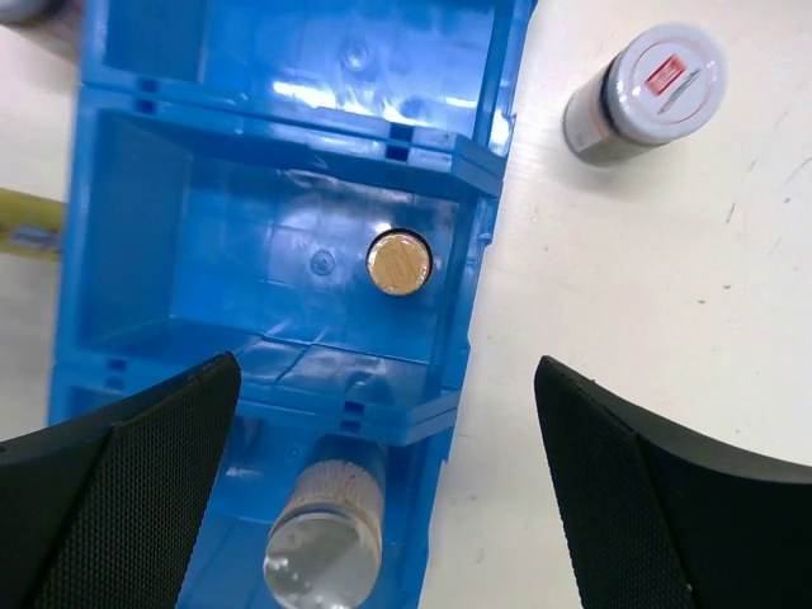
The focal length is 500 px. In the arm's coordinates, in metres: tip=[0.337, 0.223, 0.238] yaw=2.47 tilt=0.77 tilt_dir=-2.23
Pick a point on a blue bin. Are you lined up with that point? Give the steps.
Blue bin: at (348, 66)
Going straight down, the gripper lands at: (403, 299)
Gap right in the image ≈ -0.040 m
Gap up in the image ≈ 0.170 m
Image right, in the arm's axes = (cos(yaw), sin(yaw)) = (cos(2.47), sin(2.47)) = (-0.783, 0.622)
Image up, in the arm's axes = (-sin(yaw), cos(yaw)) = (-0.622, -0.783)
Move = gap right * image right + gap up * image up = -0.040 * (-0.783, 0.622) + 0.170 * (-0.622, -0.783) = (-0.074, -0.158) m
Goal = tip + move = (0.337, 0.223) + (-0.074, -0.158) = (0.263, 0.065) m
Distance to move = sqrt((-0.074)^2 + (-0.158)^2) = 0.174 m
Lined up (within 0.02 m)? 0.174 >= 0.02, so no
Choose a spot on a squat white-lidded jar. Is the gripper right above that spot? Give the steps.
Squat white-lidded jar: at (661, 89)
Going straight down, the gripper lands at: (403, 299)
Gap right in the image ≈ 0.145 m
Gap up in the image ≈ 0.125 m
Image right, in the arm's axes = (cos(yaw), sin(yaw)) = (cos(2.47), sin(2.47)) = (-0.783, 0.622)
Image up, in the arm's axes = (-sin(yaw), cos(yaw)) = (-0.622, -0.783)
Move = gap right * image right + gap up * image up = 0.145 * (-0.783, 0.622) + 0.125 * (-0.622, -0.783) = (-0.191, -0.008) m
Goal = tip + move = (0.337, 0.223) + (-0.191, -0.008) = (0.146, 0.215) m
Distance to move = sqrt((-0.191)^2 + (-0.008)^2) = 0.191 m
Lined up (within 0.02 m)? 0.191 >= 0.02, so no
